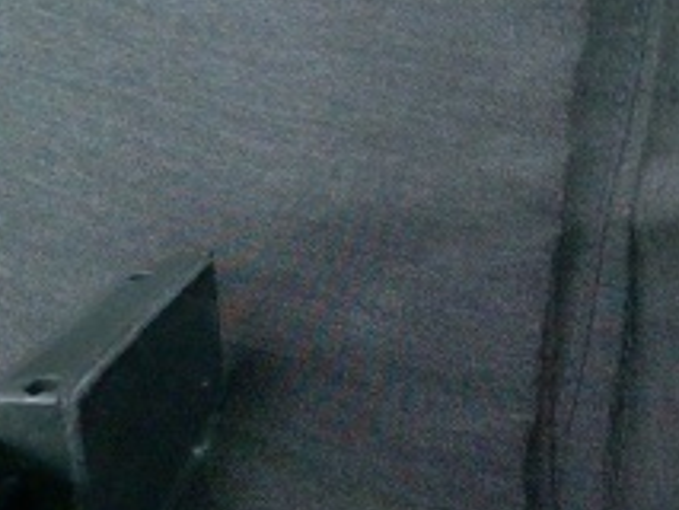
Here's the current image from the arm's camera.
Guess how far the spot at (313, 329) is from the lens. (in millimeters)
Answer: It's roughly 84 millimeters from the lens.
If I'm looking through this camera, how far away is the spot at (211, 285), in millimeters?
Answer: 84 millimeters, roughly.
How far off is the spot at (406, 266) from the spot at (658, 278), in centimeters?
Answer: Roughly 3.7 centimeters in a straight line.
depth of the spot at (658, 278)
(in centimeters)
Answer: I'd say 9.1 centimeters.
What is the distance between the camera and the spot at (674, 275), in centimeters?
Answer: Close to 9.1 centimeters.
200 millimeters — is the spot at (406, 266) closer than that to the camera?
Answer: Yes.
